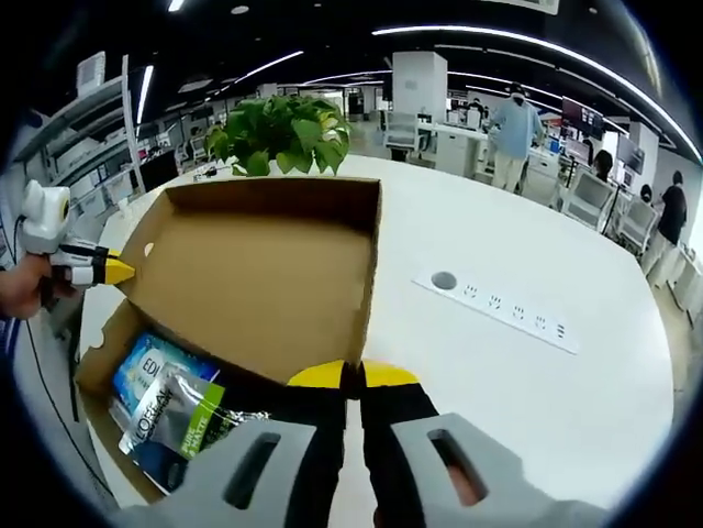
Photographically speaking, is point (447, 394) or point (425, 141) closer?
point (447, 394)

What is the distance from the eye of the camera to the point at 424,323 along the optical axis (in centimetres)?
27.3

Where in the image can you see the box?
(104, 388)

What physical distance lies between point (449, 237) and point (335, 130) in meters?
0.364

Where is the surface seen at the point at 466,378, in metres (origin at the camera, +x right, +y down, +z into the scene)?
(0.124, 0.130, 0.207)

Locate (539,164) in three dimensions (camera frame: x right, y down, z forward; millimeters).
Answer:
(2010, -1026, 1719)

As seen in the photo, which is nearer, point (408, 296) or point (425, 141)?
point (408, 296)

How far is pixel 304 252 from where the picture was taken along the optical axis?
0.198m

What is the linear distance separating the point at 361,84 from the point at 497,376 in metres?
6.542

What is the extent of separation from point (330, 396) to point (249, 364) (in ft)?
0.338

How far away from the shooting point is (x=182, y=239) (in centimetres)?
23.1

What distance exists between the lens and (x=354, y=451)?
0.158 metres

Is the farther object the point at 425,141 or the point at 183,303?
the point at 425,141

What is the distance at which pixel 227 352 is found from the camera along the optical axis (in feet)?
0.508

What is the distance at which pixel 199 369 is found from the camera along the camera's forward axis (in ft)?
0.536

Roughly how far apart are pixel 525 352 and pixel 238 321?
0.325 meters

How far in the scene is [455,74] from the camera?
4.032 m

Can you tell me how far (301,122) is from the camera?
0.400 metres
